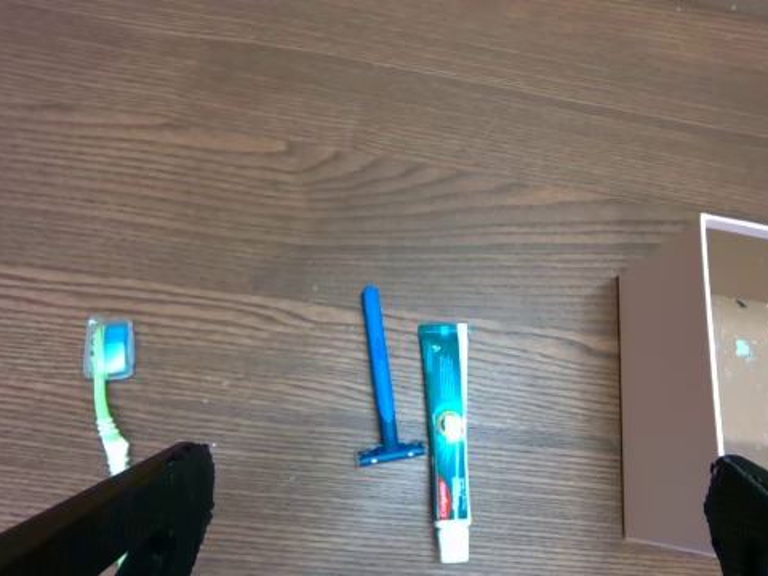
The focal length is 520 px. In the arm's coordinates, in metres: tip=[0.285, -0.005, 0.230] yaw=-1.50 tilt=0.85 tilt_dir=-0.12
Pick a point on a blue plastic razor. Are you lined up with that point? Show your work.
Blue plastic razor: at (394, 450)
Going straight down, the gripper lands at: (372, 487)
Error right in the image ≈ 0.012 m
Error up in the image ≈ 0.021 m
Image right, in the arm's axes = (cos(yaw), sin(yaw)) = (cos(-1.50), sin(-1.50)) = (0.071, -0.997)
Image up, in the arm's axes = (-sin(yaw), cos(yaw)) = (0.997, 0.071)
Move = error right × image right + error up × image up = 0.012 × (0.071, -0.997) + 0.021 × (0.997, 0.071) = (0.022, -0.010) m
Target = tip + move = (0.285, -0.005) + (0.022, -0.010) = (0.307, -0.015) m
Length of the move = √(0.022² + (-0.010)²) = 0.024 m
Lined up (within 0.02 m)? 0.024 ≥ 0.02, so no
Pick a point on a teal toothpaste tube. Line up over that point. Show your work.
Teal toothpaste tube: at (444, 336)
Going straight down, the gripper lands at: (372, 487)
Error right in the image ≈ 0.041 m
Error up in the image ≈ 0.094 m
Image right, in the arm's axes = (cos(yaw), sin(yaw)) = (cos(-1.50), sin(-1.50)) = (0.071, -0.997)
Image up, in the arm's axes = (-sin(yaw), cos(yaw)) = (0.997, 0.071)
Move = error right × image right + error up × image up = 0.041 × (0.071, -0.997) + 0.094 × (0.997, 0.071) = (0.097, -0.034) m
Target = tip + move = (0.285, -0.005) + (0.097, -0.034) = (0.382, -0.039) m
Length of the move = √(0.097² + (-0.034)²) = 0.103 m
Lined up to begin with (within 0.02 m)? 0.103 ≥ 0.02, so no
